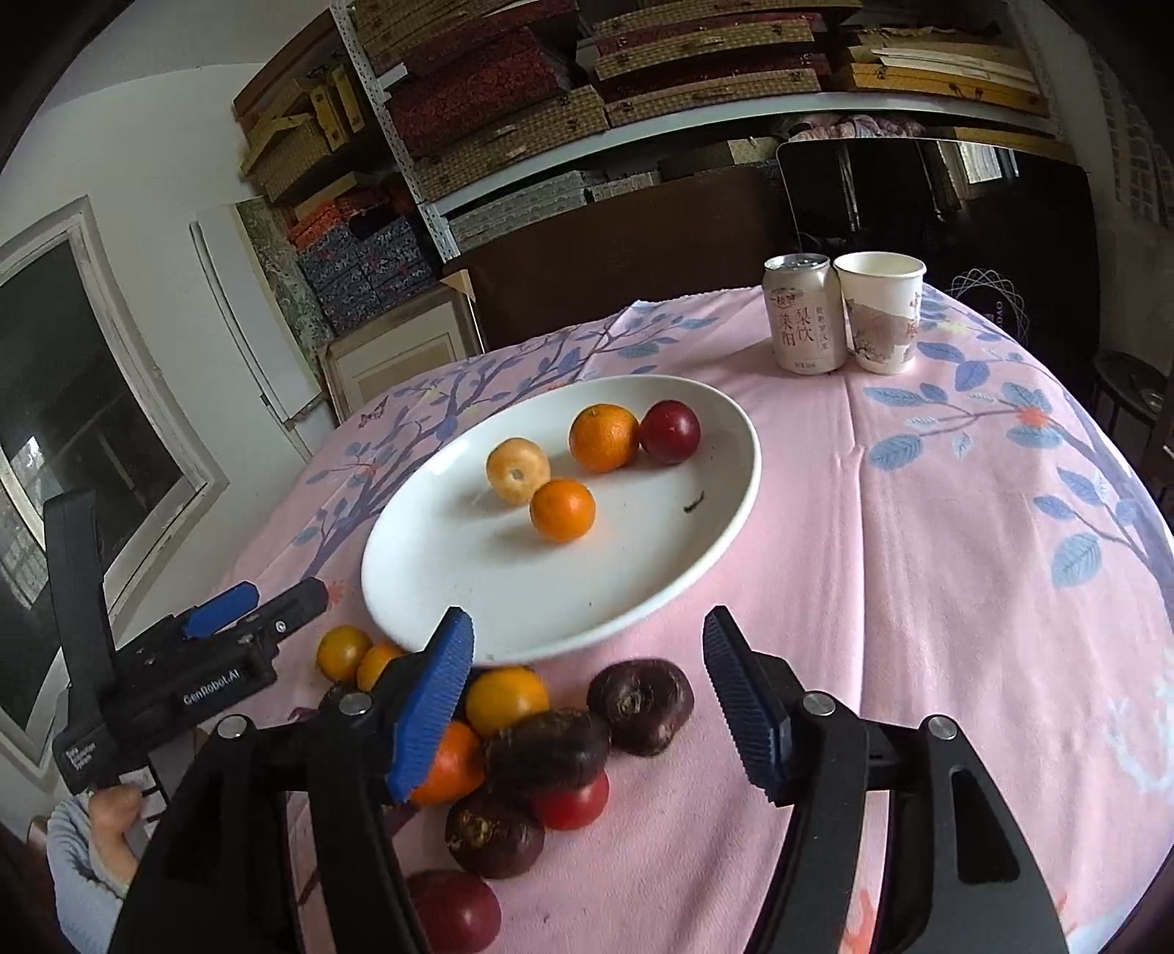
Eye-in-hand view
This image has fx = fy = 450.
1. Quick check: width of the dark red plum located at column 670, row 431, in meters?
Somewhere near 0.037 m.
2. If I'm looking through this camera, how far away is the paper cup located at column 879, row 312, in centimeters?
25.3 cm or so.
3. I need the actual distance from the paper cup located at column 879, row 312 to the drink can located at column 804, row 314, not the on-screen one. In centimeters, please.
5.9 cm or so.
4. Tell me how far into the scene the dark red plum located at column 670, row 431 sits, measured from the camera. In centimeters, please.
26.5 cm.
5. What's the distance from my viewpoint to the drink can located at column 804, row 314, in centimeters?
That's 28.9 cm.
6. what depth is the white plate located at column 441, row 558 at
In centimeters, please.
It's 29.1 cm away.
